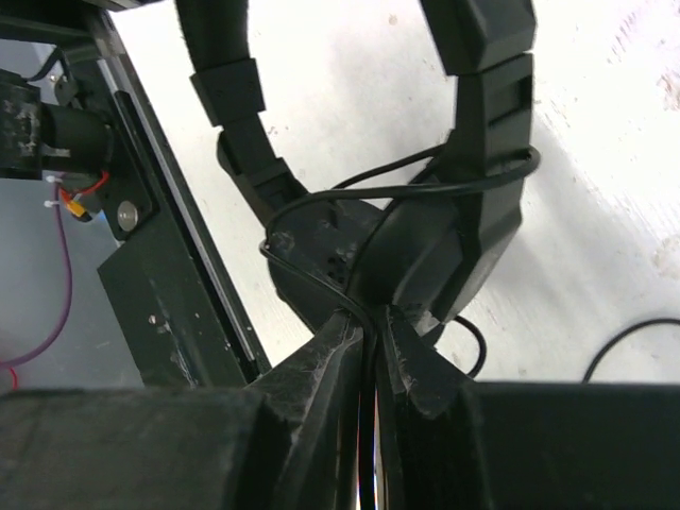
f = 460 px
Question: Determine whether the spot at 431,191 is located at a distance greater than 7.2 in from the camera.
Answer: No

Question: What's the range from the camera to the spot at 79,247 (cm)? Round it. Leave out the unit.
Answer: 54

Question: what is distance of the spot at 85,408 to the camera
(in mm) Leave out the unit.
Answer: 35

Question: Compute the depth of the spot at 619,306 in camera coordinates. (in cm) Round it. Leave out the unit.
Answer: 26

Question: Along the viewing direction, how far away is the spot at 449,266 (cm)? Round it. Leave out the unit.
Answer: 14

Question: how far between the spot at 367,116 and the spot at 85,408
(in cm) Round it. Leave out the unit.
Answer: 33

